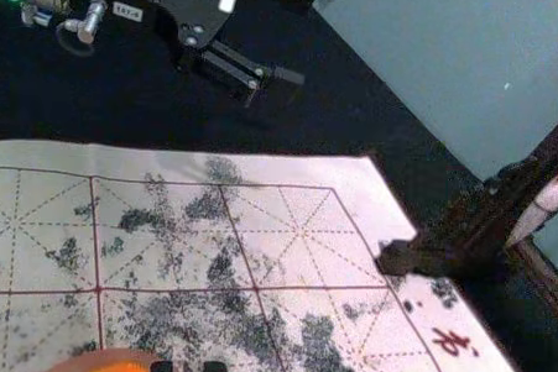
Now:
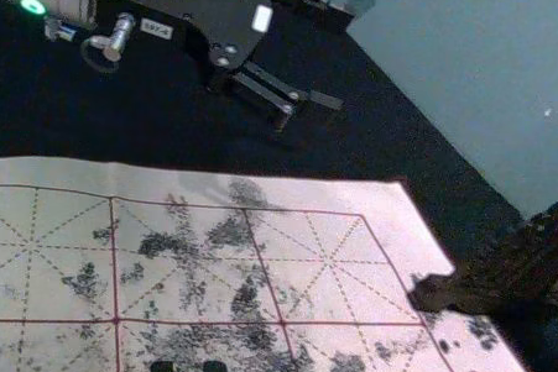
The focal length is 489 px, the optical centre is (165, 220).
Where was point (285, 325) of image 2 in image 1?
[258, 291]
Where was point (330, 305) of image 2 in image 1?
[301, 272]
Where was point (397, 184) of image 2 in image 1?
[366, 158]
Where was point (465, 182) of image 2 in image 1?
[432, 155]
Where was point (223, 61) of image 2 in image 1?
[191, 40]
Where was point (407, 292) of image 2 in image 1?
[374, 257]
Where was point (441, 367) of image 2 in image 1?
[404, 325]
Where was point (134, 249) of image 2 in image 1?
[114, 224]
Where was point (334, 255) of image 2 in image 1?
[305, 225]
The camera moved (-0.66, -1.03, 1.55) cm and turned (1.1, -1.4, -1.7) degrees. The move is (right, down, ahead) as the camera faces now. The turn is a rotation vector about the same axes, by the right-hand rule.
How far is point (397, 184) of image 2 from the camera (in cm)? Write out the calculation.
In image 1: (366, 158)
Lens distortion: small
With the camera's turn undone = (366, 158) rotated by (-1.1, 1.4, 1.7) degrees = (381, 173)
Parallax in x = 381 - 397 = -16 px
Pixels from centre = 381 - 165 = 216 px
Depth = (focal length · move right - pixels from centre · move ahead) / parallax = (489 · (-0.66) - 216 · 1.55) / (-16) = (-322.74 - 334.8) / (-16) = -657.54 / (-16) = 41.1 cm
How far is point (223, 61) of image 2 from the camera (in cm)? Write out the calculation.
In image 1: (191, 40)
Lens distortion: small
With the camera's turn undone = (191, 40) rotated by (-1.1, 1.4, 1.7) degrees = (208, 51)
Parallax in x = 208 - 223 = -15 px
Pixels from centre = 208 - 165 = 43 px
Depth = (focal length · move right - pixels from centre · move ahead) / parallax = (489 · (-0.66) - 43 · 1.55) / (-15) = (-322.74 - 66.65) / (-15) = -389.39 / (-15) = 26.0 cm
